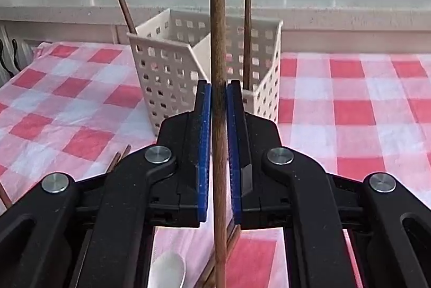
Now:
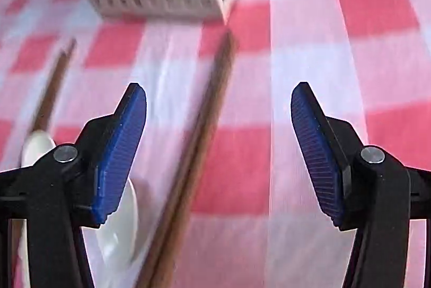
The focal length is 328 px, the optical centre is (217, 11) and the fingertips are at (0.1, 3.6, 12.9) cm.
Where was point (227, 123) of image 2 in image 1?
[247, 235]
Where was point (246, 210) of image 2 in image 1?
out of view
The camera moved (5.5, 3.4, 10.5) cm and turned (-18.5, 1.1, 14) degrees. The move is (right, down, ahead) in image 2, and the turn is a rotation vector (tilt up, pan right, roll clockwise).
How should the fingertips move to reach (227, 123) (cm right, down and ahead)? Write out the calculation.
In image 1: (247, 235)
Lens distortion: too large to triangulate
Depth by eye ≈ 19.7 cm
Right of the camera ≈ 0.7 cm
Down from the camera ≈ 7.0 cm
Offset = (right, down, depth) - fingertips = (0.7, 7.0, 19.7) - (0.1, 3.6, 12.9) = (0.6, 3.4, 6.8) cm
Would closing now pinch that exact spot? no
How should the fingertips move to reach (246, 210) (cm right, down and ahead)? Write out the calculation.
In image 1: out of view, so can't triangulate
Depth by eye ≈ 15.2 cm
Right of the camera ≈ 1.6 cm
Down from the camera ≈ 10.6 cm
Offset = (right, down, depth) - fingertips = (1.6, 10.6, 15.2) - (0.1, 3.6, 12.9) = (1.5, 7.0, 2.3) cm
Would closing now pinch that exact spot? no
